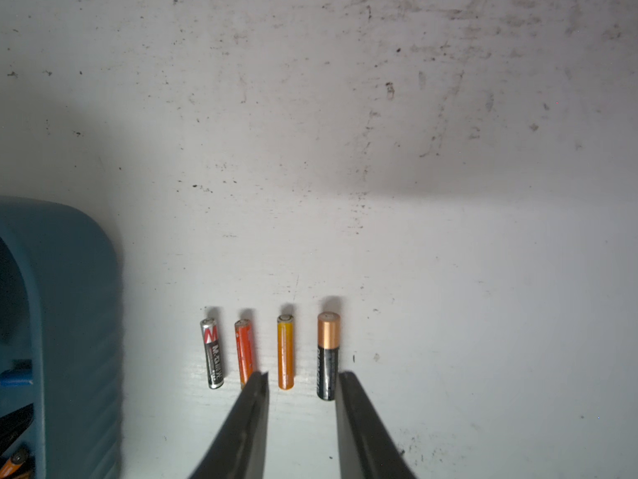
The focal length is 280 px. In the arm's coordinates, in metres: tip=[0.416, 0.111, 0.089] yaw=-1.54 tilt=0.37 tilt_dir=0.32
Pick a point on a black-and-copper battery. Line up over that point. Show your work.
Black-and-copper battery: pixel (329, 326)
Where the gripper would land: (310, 300)
Gap right in the image ≈ 0.012 m
Gap up in the image ≈ -0.010 m
Image right, in the arm's axes = (cos(yaw), sin(yaw)) = (cos(-1.54), sin(-1.54)) = (0.031, -1.000)
Image up, in the arm's axes = (-sin(yaw), cos(yaw)) = (1.000, 0.031)
Move = gap right × image right + gap up × image up = 0.012 × (0.031, -1.000) + (-0.010) × (1.000, 0.031) = (-0.010, -0.012) m
New position = tip + move = (0.416, 0.111) + (-0.010, -0.012) = (0.406, 0.099) m
Distance to move = √((-0.010)² + (-0.012)²) = 0.016 m
Lined up before the move (within 0.02 m)? 0.016 < 0.02, so yes
